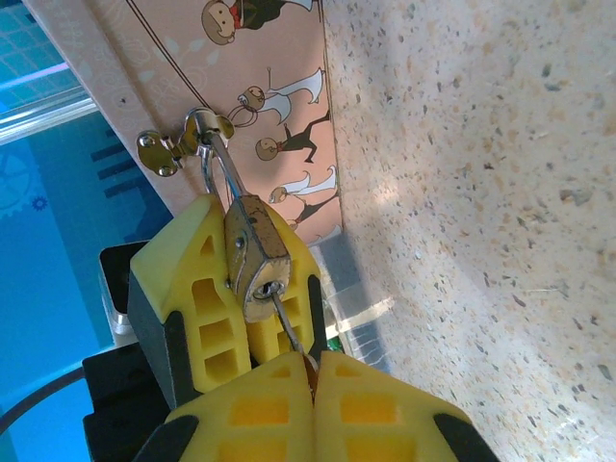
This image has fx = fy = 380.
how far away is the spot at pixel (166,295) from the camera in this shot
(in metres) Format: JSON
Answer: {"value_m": 0.109}
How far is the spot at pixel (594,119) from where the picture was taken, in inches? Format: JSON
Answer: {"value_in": 2.3}
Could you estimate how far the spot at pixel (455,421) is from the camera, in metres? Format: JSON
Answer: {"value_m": 0.061}
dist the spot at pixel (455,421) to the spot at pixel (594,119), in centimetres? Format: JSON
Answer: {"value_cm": 5.2}
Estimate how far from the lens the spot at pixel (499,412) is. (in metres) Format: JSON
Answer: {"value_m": 0.134}
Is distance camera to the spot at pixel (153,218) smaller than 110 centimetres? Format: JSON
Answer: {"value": true}
